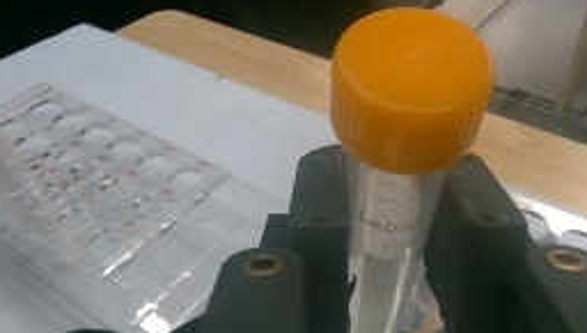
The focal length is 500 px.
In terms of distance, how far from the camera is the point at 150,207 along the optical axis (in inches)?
9.58

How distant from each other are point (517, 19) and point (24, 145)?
2137 mm

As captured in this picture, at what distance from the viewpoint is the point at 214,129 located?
1.322 feet

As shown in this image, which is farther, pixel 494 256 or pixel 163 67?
pixel 163 67

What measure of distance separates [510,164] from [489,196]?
0.322 meters

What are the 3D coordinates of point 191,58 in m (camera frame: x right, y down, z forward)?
(-0.102, -0.110, 0.532)

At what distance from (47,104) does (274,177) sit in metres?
0.146

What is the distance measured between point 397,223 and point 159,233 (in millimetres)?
173

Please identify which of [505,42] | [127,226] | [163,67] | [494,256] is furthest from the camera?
[505,42]

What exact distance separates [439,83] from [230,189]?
0.994 ft

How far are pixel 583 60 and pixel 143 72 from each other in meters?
1.403

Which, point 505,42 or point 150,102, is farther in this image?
point 505,42

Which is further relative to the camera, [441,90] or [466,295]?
[466,295]

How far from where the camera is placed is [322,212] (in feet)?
0.263

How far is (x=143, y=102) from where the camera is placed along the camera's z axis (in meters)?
0.440

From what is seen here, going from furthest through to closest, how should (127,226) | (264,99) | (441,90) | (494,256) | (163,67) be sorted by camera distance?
1. (163,67)
2. (264,99)
3. (127,226)
4. (494,256)
5. (441,90)

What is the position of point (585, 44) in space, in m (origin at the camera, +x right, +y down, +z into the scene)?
(0.854, -0.357, 1.382)

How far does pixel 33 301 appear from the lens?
0.296 metres

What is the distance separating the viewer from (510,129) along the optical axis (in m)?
0.405

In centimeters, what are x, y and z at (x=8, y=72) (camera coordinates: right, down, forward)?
(-26.2, -8.6, 49.7)

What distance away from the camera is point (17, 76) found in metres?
0.488

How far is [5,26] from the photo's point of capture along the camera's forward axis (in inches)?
40.28

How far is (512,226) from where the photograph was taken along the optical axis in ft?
0.242
